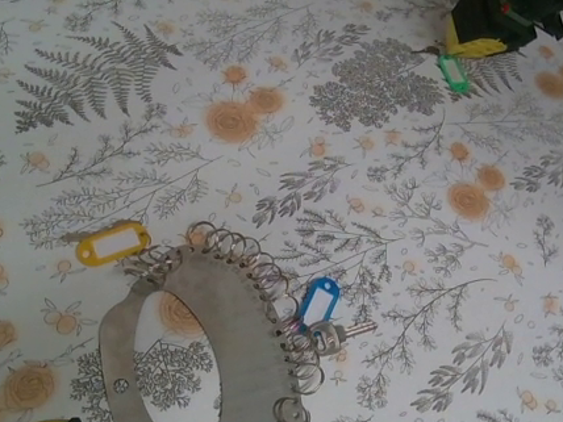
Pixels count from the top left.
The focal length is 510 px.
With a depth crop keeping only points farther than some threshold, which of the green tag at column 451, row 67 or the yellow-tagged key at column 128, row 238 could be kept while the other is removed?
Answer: The green tag
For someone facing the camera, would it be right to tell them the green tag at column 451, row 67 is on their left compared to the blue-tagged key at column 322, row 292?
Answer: Yes
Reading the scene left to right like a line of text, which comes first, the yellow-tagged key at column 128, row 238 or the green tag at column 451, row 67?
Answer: The yellow-tagged key
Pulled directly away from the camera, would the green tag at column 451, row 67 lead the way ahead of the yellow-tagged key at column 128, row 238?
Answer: Yes
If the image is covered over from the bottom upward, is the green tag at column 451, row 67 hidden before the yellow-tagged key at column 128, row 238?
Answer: No
